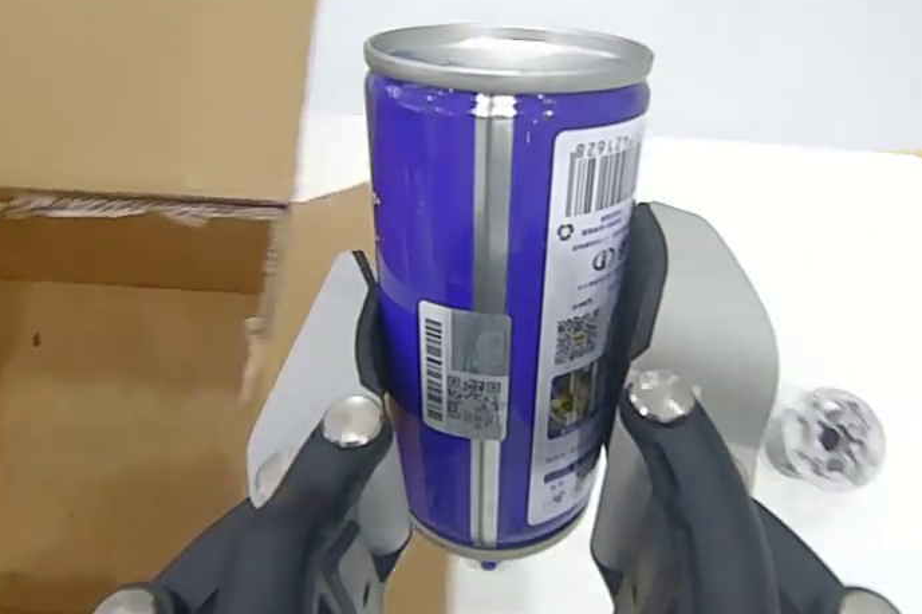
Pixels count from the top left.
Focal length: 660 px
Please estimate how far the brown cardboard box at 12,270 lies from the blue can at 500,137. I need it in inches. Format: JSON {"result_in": 19.2}
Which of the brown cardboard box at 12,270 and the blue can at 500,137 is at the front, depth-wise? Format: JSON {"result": "blue can"}
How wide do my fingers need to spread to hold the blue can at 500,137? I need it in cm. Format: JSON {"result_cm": 3.6}
